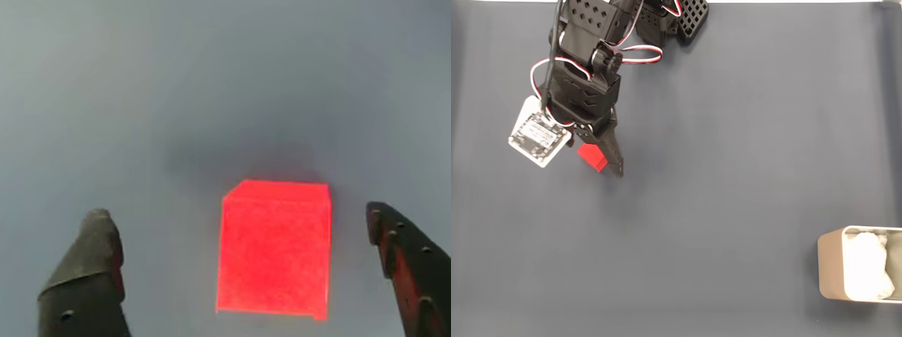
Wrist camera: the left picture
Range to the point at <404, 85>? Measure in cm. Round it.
around 16 cm
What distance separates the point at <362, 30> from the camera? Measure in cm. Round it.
around 16 cm
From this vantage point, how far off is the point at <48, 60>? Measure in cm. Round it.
around 19 cm
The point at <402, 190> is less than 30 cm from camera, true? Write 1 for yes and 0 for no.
1
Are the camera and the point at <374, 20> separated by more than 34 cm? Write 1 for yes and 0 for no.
0
